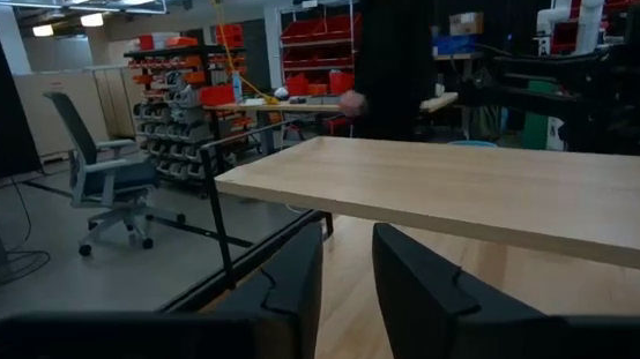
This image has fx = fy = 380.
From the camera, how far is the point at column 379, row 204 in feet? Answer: The distance from the camera to the point at column 379, row 204 is 0.9 ft.
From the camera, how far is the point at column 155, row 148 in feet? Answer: The distance from the camera to the point at column 155, row 148 is 12.2 ft.
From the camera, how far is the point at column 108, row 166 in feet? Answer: The distance from the camera to the point at column 108, row 166 is 7.9 ft.
